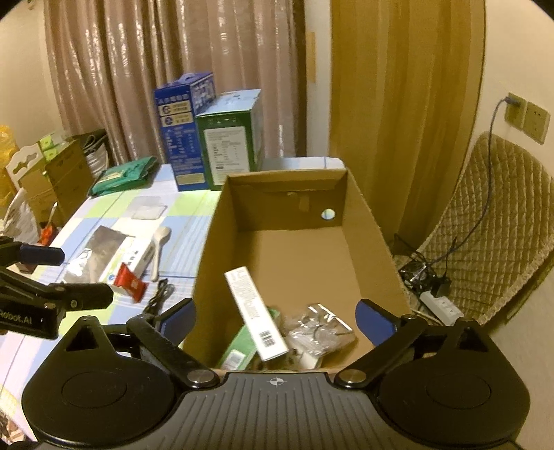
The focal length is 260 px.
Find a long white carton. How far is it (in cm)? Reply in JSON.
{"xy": [256, 315], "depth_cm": 26.5}
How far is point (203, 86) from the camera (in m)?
0.547
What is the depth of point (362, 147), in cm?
71.2
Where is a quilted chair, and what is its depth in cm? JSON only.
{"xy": [485, 235], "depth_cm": 54.2}
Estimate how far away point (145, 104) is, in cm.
135.2
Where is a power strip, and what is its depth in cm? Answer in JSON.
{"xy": [440, 305], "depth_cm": 65.3}
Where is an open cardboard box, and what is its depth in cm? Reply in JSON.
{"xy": [374, 238], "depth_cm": 32.0}
